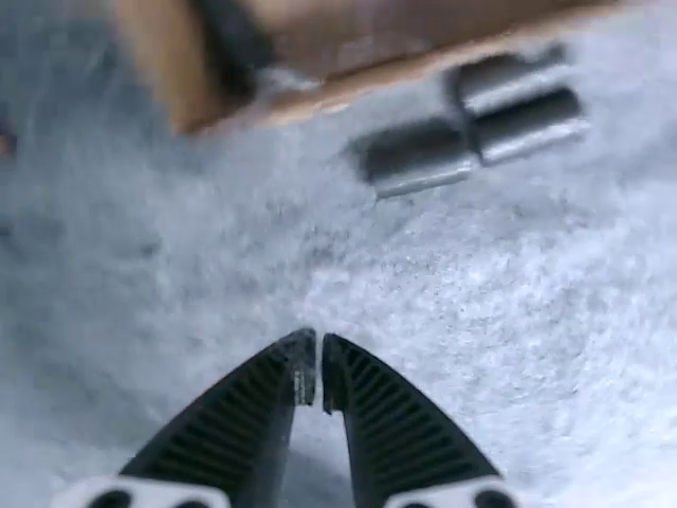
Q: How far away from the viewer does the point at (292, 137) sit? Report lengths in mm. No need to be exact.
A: 183mm.
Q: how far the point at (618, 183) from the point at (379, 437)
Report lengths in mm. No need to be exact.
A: 147mm.
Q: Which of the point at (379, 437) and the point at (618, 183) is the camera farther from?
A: The point at (618, 183).
